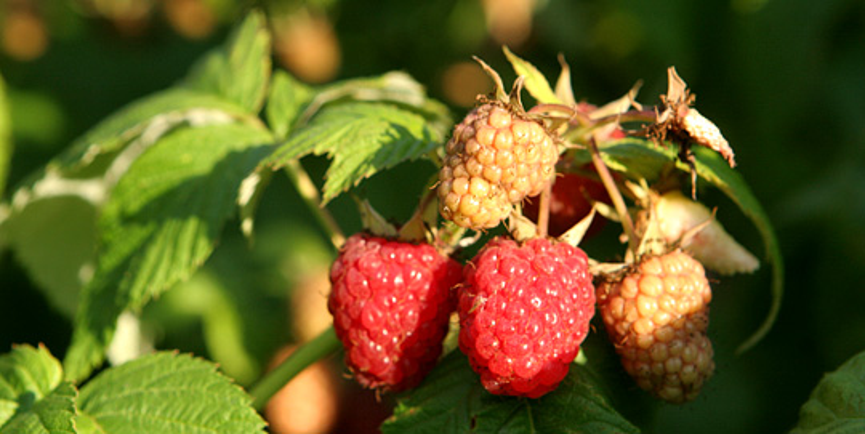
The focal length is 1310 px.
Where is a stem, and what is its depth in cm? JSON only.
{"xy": [614, 196], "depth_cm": 18.5}
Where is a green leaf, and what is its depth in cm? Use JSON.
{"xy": [160, 226], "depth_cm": 22.5}
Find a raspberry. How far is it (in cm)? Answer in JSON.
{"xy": [524, 314], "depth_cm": 17.4}
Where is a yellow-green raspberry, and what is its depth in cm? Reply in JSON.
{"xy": [662, 324], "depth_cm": 18.1}
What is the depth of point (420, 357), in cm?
18.6
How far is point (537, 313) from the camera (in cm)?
17.4
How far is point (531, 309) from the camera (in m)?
0.17
